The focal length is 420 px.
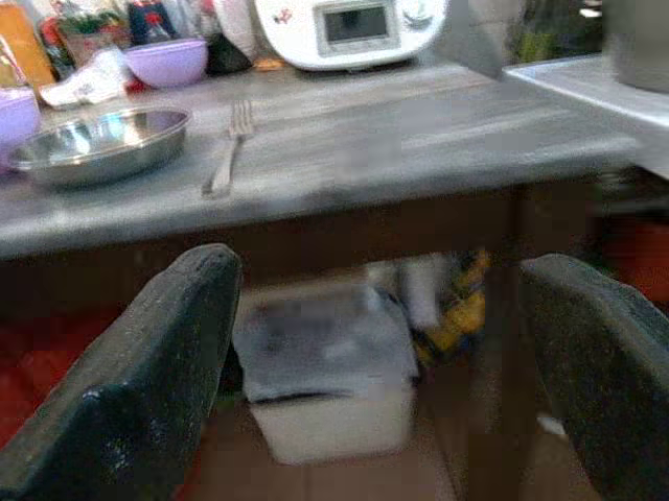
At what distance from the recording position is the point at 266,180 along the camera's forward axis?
1.027 ft

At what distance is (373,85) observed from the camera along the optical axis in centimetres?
54.2

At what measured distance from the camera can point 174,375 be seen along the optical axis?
2.60 inches

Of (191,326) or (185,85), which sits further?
(185,85)

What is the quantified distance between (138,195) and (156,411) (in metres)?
0.29

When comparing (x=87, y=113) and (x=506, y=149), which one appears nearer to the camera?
(x=506, y=149)

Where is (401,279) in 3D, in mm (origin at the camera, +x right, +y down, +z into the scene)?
(136, 69, 876)

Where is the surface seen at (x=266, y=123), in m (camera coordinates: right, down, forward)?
(-0.073, -0.128, 0.445)

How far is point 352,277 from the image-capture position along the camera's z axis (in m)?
0.96

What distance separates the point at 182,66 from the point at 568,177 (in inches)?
24.60

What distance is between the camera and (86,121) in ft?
1.36

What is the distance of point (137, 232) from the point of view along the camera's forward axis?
296 mm

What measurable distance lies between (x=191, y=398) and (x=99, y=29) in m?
0.85

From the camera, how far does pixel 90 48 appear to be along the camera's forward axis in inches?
28.38

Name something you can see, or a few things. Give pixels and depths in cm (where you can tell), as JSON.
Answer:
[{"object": "white appliance", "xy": [350, 25], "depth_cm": 61.5}, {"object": "steel bowl", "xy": [99, 144]}]

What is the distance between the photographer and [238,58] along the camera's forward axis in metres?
0.77

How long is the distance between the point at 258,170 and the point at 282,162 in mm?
22

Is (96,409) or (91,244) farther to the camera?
(91,244)
